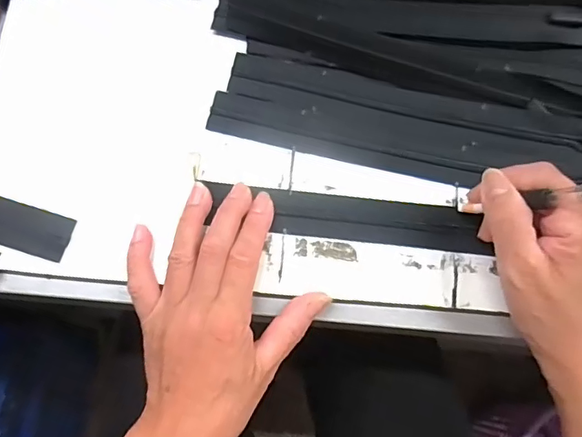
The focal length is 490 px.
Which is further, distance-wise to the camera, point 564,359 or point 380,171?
point 380,171

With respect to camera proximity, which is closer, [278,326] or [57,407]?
[278,326]

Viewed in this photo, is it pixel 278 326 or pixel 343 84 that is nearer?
pixel 278 326

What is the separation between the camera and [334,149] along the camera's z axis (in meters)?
0.347

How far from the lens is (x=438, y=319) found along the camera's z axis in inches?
13.11

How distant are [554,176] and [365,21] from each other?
0.167 meters

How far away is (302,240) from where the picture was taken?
33.0cm

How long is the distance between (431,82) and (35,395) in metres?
0.692

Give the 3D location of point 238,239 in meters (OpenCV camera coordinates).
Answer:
(-0.033, 0.013, 0.309)

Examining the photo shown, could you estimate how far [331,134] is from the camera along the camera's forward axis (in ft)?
1.145

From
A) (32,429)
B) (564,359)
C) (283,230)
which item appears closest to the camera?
(564,359)

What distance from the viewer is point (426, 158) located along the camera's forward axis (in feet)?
1.149

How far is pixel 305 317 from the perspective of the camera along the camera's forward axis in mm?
311

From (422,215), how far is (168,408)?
0.205 meters

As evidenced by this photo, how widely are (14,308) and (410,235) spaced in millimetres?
608

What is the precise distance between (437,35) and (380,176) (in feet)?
0.350

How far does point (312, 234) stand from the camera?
1.088ft

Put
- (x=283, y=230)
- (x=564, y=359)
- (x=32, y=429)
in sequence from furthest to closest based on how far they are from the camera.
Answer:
(x=32, y=429), (x=283, y=230), (x=564, y=359)

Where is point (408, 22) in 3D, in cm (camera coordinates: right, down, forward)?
(8.3, -13.9, 35.3)

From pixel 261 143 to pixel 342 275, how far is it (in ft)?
0.353

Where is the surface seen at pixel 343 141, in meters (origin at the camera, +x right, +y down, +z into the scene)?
(0.037, -0.054, 0.349)

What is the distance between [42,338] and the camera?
71.7 centimetres

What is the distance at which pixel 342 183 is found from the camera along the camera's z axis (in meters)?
0.340
